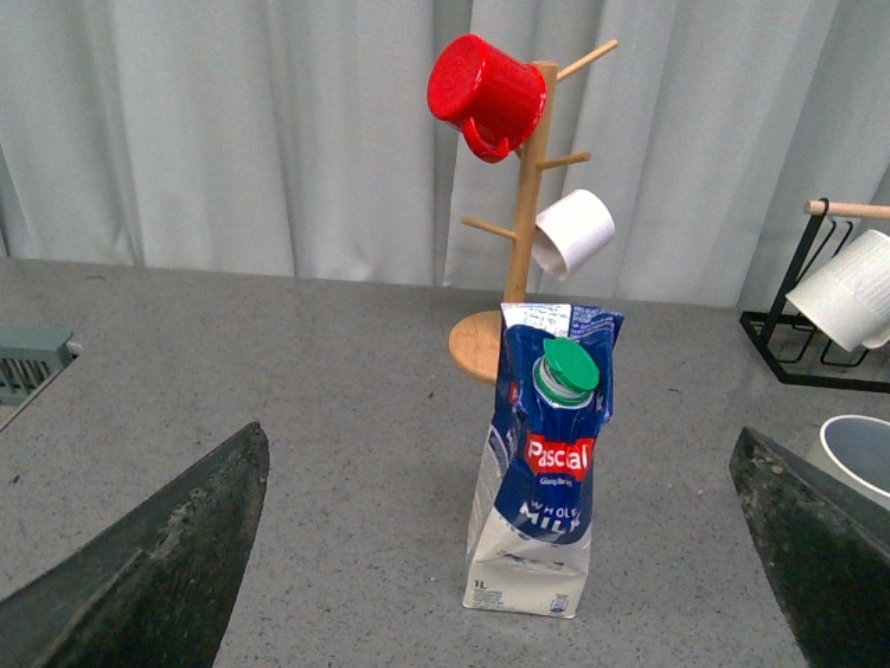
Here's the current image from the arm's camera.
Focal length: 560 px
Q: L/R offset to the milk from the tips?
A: 1.5 in to the right, approximately.
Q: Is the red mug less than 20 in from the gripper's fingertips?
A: yes
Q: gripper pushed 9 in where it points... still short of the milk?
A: no
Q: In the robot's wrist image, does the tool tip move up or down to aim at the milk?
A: Shift down, then it points at the milk.
